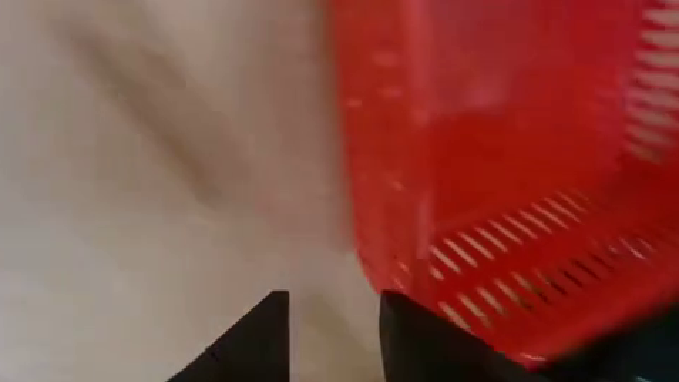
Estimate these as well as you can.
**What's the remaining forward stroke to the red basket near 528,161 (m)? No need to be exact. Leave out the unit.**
0.06

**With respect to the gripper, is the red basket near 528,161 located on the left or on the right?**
right

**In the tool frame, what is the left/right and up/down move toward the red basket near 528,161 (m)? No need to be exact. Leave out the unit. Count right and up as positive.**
(0.07, 0.02)

